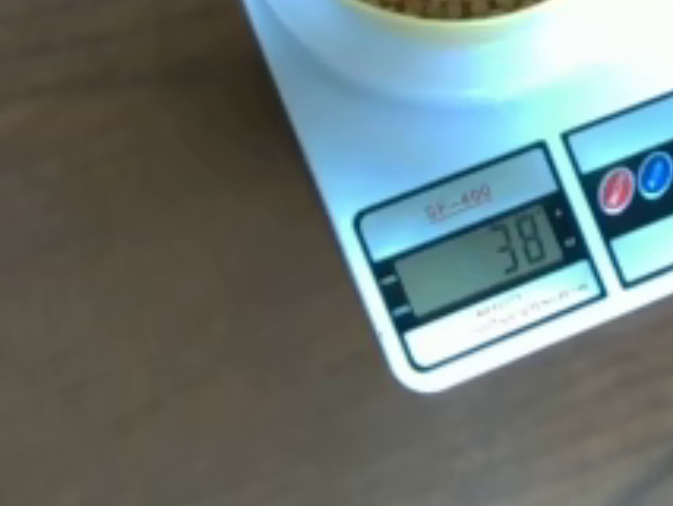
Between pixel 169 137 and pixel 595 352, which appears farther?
pixel 169 137

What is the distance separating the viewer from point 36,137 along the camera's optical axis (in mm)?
372

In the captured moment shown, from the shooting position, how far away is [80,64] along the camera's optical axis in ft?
1.23

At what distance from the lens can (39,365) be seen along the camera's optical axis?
0.35m

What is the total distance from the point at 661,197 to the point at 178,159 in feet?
0.53

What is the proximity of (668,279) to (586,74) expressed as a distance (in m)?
0.07

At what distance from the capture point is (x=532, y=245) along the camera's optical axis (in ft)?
1.08

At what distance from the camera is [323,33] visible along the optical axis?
0.31 m

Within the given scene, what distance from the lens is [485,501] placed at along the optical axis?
1.082ft

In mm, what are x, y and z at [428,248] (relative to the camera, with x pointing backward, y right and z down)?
(-329, 30, -1)

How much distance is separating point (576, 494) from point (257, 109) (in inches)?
6.65

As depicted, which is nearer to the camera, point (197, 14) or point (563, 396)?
point (563, 396)

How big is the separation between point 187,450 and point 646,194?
0.555ft

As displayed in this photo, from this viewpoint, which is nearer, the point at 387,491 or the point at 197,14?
the point at 387,491

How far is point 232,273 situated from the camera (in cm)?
35.5

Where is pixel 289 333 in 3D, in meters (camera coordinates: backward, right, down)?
(-0.349, -0.014, 0.027)

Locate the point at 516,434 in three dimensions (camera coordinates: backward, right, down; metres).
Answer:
(-0.333, 0.059, 0.060)

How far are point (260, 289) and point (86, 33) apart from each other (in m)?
0.11

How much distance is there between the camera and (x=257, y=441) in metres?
0.34

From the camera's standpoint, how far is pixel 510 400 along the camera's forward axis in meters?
0.34

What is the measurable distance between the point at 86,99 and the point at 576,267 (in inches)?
6.87
